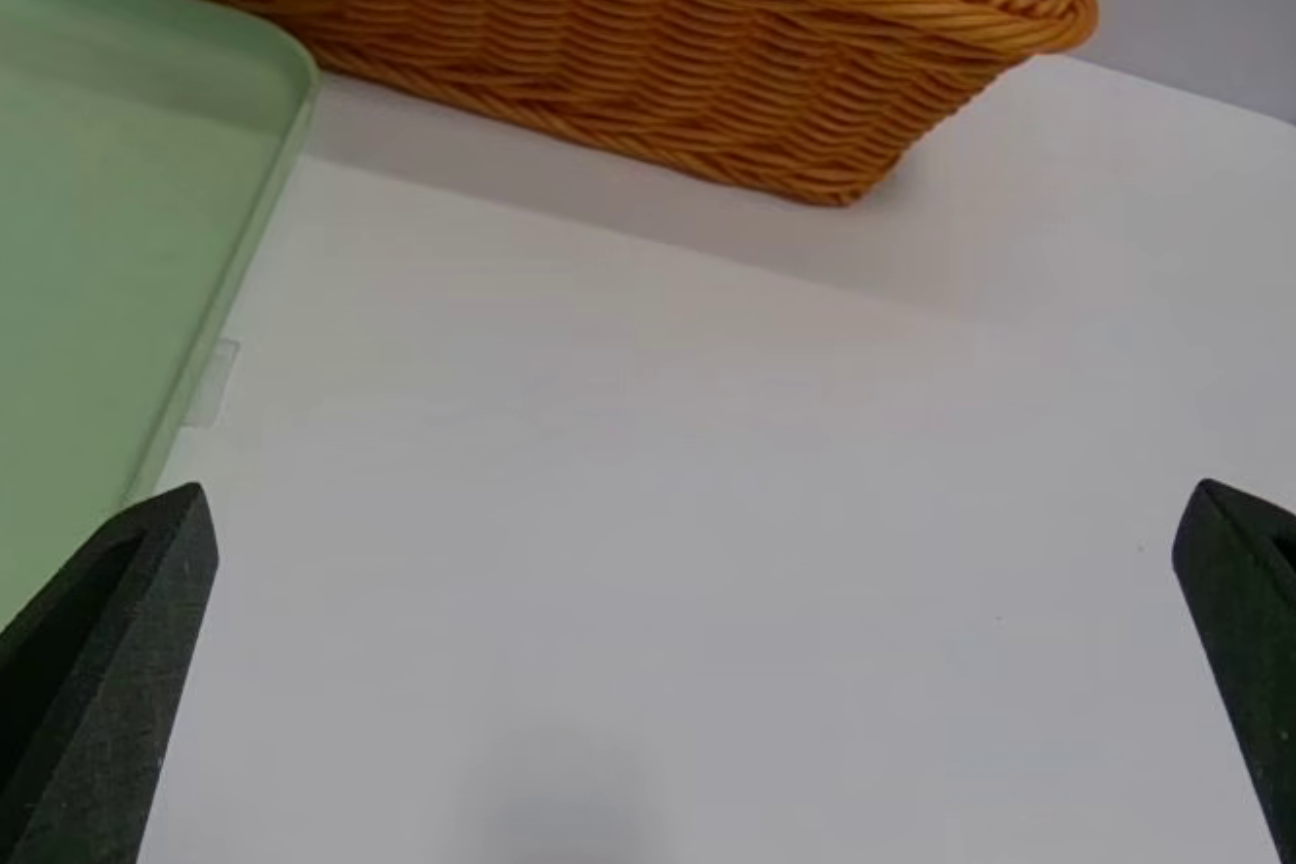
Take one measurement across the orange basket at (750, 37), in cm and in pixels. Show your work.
Physical span ~ 22.8 cm
Edges: (300, 36), (1084, 36)
Span in the image = 1084 - 300 = 784 px
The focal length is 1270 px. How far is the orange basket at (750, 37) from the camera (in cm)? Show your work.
Distance = focal length * physical span / span in the image = 1270 * 22.8 / 784 = 36.9 cm
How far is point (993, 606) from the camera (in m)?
0.319
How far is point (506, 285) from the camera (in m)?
0.352
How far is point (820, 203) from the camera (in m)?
0.411
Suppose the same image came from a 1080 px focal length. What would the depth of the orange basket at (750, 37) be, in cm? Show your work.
Distance = focal length * physical span / span in the image = 1080 * 22.8 / 784 = 31.4 cm
